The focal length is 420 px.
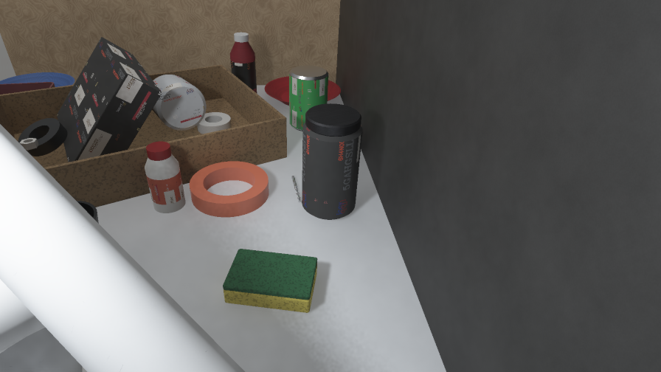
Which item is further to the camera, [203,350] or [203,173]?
[203,173]

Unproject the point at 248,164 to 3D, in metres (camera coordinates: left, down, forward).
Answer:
(0.129, -0.034, 0.669)

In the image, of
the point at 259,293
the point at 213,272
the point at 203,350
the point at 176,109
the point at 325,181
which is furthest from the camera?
the point at 176,109

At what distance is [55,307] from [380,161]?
492 mm

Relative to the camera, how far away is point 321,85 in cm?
77.8

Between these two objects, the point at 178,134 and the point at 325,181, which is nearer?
the point at 325,181

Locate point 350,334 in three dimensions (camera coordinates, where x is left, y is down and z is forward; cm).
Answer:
(-2.0, 15.5, 44.1)

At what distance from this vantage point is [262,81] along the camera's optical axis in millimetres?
1149

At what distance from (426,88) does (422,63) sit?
3.0cm

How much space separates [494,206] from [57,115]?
758 millimetres

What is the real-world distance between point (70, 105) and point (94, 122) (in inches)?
5.98

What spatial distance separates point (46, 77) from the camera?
954 mm

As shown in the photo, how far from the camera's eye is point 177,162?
1.898 ft

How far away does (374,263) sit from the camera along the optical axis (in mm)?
532

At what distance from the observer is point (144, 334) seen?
0.672 ft

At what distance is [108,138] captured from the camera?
0.62m

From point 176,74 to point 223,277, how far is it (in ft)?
1.72

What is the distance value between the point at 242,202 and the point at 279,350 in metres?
0.23

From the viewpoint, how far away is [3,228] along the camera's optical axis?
0.21 m

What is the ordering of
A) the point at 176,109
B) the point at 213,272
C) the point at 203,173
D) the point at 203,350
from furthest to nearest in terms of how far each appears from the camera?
the point at 176,109, the point at 203,173, the point at 213,272, the point at 203,350

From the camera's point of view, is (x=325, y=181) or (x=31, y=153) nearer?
(x=325, y=181)

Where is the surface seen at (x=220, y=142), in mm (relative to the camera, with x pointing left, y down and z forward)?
(171, -67, 654)

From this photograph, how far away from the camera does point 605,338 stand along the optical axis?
8.25 inches
